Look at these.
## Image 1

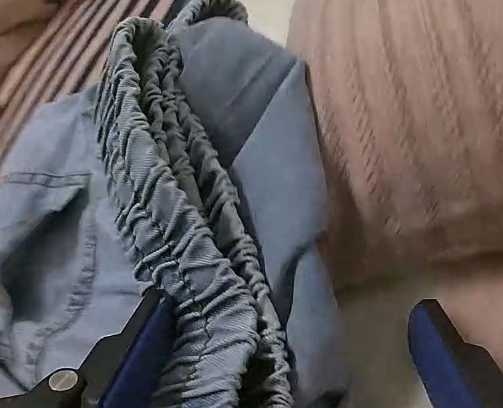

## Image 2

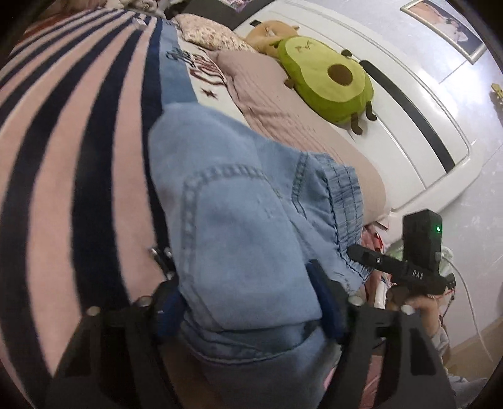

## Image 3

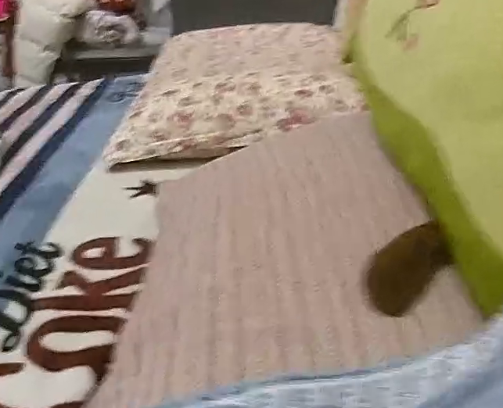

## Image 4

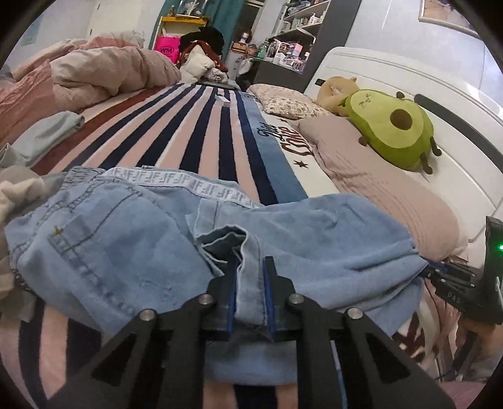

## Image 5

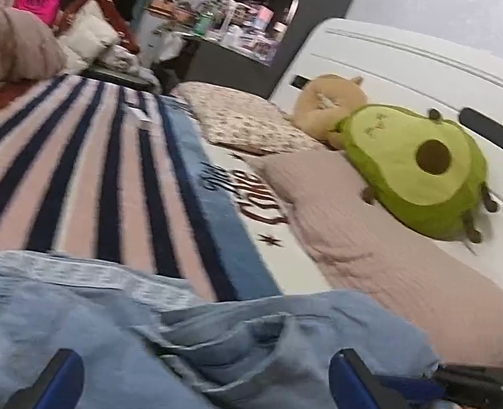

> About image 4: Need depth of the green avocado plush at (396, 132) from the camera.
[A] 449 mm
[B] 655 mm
[A]
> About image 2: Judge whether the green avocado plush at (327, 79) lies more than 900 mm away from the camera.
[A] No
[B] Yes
[A]
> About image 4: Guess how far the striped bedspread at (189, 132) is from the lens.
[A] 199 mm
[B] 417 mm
[B]
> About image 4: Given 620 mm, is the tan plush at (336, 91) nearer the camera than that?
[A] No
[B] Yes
[A]
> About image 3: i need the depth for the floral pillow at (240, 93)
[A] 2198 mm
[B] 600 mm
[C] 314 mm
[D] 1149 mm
[B]
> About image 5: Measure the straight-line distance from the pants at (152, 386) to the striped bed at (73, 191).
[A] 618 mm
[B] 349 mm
[B]
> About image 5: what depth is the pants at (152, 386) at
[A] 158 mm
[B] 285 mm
[A]
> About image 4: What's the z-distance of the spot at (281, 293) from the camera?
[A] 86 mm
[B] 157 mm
[A]
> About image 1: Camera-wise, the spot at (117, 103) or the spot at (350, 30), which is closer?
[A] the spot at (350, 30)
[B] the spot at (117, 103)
[A]
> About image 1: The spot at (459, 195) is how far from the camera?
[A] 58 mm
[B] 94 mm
[B]
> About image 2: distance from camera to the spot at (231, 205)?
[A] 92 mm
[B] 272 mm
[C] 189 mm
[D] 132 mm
[A]
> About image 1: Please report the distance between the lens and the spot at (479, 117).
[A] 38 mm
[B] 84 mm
[B]
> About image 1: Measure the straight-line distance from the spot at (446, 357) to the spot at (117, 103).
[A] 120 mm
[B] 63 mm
[A]
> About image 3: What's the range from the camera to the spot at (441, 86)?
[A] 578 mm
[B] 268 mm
[B]
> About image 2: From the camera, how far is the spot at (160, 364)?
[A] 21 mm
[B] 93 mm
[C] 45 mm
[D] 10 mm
[C]
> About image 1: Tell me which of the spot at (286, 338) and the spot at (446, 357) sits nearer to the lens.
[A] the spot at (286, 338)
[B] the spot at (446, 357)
[B]
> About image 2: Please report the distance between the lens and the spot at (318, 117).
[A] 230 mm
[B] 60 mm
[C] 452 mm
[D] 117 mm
[C]
